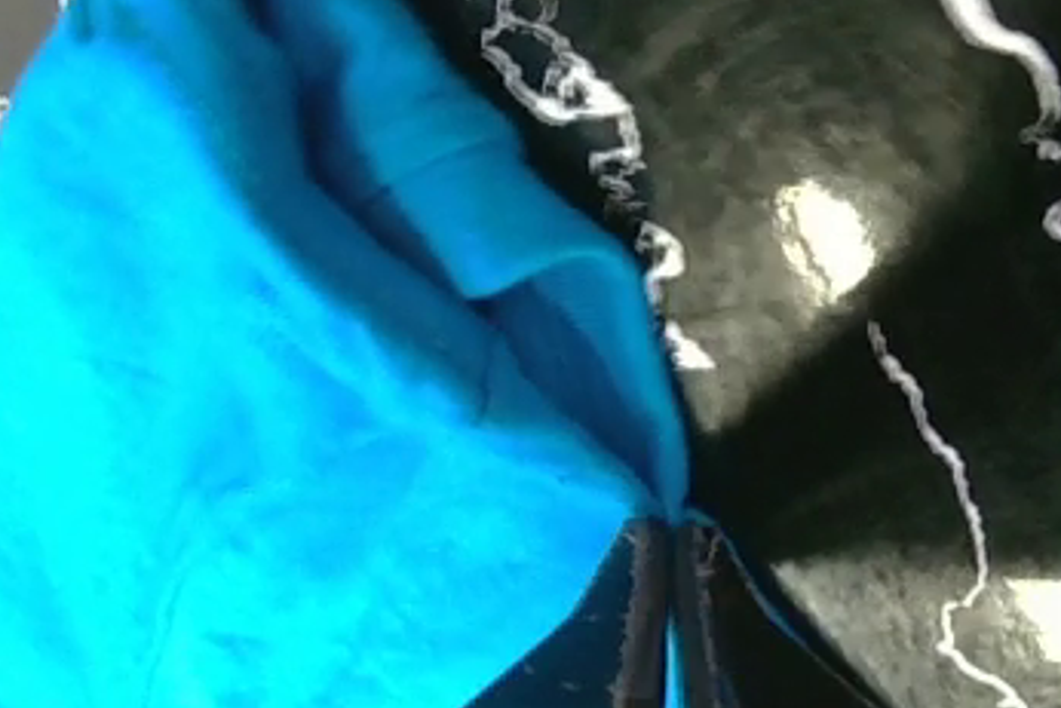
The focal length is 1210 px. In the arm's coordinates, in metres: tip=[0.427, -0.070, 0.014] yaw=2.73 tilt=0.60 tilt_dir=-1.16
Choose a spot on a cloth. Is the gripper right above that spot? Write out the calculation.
Cloth: pixel (280, 412)
Going straight down, the gripper lands at: (686, 529)
Offset right in the image ≈ -0.053 m
Offset up in the image ≈ 0.012 m
Image right, in the arm's axes = (cos(yaw), sin(yaw)) = (cos(2.73), sin(2.73)) = (-0.916, 0.400)
Image up, in the arm's axes = (-sin(yaw), cos(yaw)) = (-0.400, -0.916)
Move = offset right · image right + offset up · image up = -0.053 · (-0.916, 0.400) + 0.012 · (-0.400, -0.916) = (0.044, -0.032) m
Target = tip + move = (0.427, -0.070) + (0.044, -0.032) = (0.471, -0.102) m
Distance to move = √(0.044² + (-0.032)²) = 0.054 m
Lined up (within 0.02 m)? 0.054 ≥ 0.02, so no
